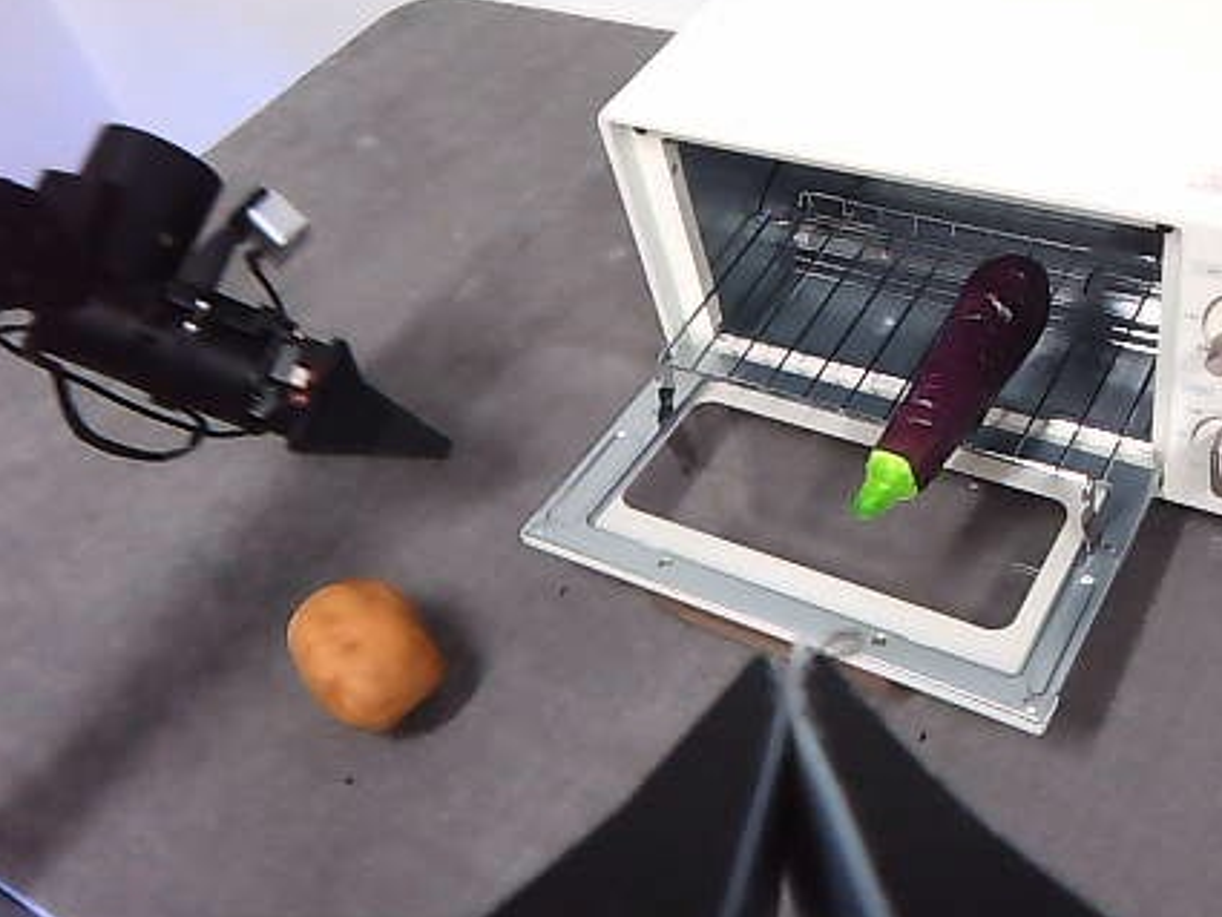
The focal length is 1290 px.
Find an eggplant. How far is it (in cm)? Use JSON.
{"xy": [953, 375], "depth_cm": 61.5}
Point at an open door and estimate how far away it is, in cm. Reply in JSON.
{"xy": [832, 533], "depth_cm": 70.2}
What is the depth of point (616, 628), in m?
0.678
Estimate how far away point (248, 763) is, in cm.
65.2
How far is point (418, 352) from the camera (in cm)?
85.0
